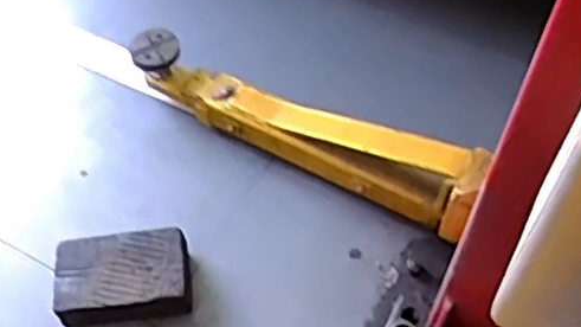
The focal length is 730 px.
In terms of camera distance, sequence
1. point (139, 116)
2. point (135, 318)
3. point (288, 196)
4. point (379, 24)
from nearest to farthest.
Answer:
point (135, 318)
point (288, 196)
point (139, 116)
point (379, 24)

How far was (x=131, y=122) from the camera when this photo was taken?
1.747 meters

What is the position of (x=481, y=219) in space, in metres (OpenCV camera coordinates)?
(0.281, 0.083, 1.102)

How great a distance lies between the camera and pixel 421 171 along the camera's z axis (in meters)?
1.430

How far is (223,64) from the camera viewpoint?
2.409 metres

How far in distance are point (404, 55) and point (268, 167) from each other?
2.092 ft

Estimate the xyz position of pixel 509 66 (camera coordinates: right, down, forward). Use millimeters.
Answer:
(540, -238, 1853)

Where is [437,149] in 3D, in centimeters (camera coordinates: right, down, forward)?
(27.5, -2.5, 139.6)

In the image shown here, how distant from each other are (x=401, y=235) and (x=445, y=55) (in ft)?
2.026

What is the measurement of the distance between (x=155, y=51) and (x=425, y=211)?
0.715 metres

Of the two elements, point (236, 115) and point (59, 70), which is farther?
point (59, 70)

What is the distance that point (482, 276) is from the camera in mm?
1154

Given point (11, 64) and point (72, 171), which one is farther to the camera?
point (11, 64)

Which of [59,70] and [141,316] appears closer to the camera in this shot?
[141,316]

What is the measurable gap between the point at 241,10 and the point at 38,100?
67.8 centimetres

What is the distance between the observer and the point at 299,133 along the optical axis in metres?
1.554

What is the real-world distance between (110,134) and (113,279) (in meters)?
0.439

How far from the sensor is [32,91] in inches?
77.41

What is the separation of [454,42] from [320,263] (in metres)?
0.716

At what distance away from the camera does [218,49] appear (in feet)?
7.745

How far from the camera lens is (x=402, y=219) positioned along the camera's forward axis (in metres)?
1.548

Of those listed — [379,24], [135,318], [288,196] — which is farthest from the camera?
[379,24]

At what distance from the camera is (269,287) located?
1.521 metres
